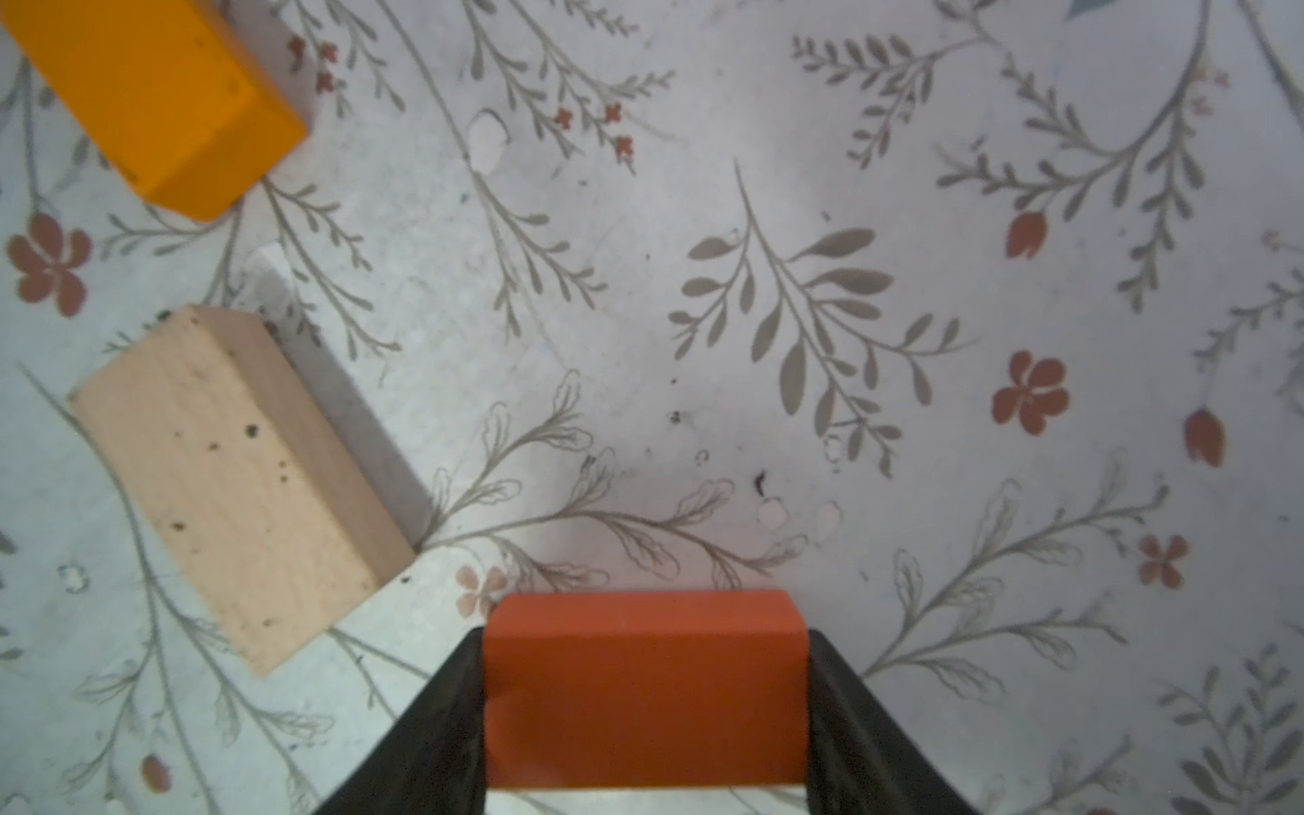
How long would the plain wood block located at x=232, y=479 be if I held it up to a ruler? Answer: About 59 millimetres.
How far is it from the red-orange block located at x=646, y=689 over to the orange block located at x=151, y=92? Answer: Best guess: 131 millimetres.
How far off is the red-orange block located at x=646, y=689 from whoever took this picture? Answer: 82 millimetres from the camera.
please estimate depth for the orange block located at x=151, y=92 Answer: That's 79 millimetres.
